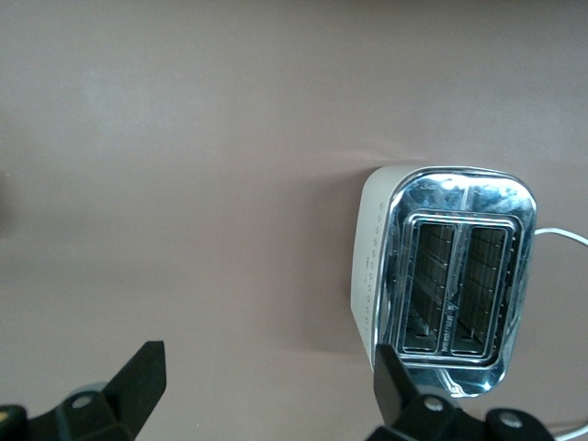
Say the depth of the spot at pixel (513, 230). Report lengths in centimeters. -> 35.1 cm
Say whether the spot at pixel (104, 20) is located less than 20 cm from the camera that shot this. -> Nope
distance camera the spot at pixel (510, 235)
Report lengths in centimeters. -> 35.3 cm
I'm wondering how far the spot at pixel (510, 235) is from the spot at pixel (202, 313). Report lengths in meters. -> 0.434 m
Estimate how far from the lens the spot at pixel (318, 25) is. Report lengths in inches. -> 19.2 in
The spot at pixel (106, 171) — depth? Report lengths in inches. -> 20.4 in
